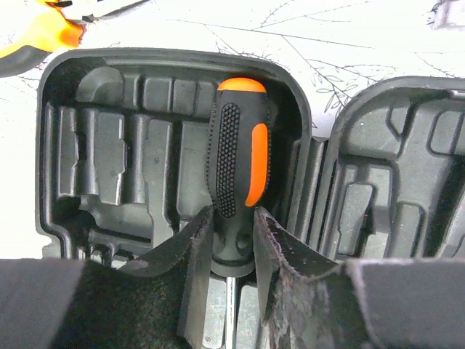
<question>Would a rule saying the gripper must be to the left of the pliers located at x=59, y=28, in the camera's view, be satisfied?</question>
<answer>no</answer>
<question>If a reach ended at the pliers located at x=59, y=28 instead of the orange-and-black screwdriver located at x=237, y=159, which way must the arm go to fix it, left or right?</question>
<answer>right</answer>
